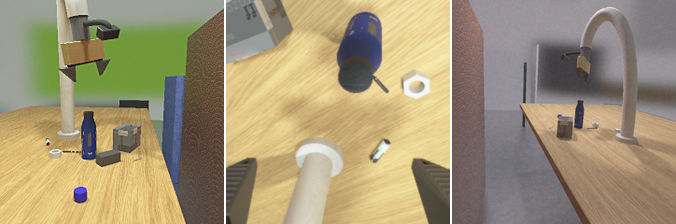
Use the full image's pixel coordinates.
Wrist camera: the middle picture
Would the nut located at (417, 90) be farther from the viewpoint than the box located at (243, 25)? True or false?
True.

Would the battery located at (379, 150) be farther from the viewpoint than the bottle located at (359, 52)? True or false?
True.

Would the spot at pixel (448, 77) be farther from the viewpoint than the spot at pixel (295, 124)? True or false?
False.

